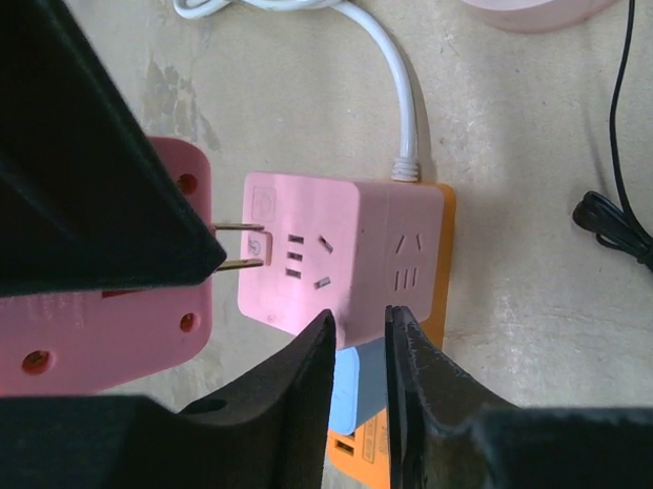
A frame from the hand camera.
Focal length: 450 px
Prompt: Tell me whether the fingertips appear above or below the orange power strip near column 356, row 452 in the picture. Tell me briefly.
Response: The fingertips appear above the orange power strip near column 356, row 452 in the picture.

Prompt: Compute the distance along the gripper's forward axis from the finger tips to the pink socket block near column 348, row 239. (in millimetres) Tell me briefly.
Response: Approx. 20 mm.

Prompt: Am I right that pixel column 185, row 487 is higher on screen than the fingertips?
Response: No.

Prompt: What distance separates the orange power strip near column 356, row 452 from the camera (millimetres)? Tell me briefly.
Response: Maybe 236 mm.

